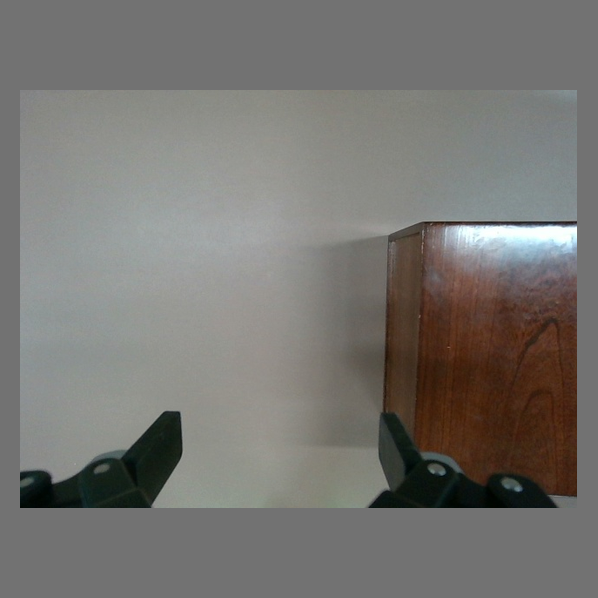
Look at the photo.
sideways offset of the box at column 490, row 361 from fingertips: 242 mm right.
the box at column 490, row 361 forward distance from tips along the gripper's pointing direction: 246 mm.
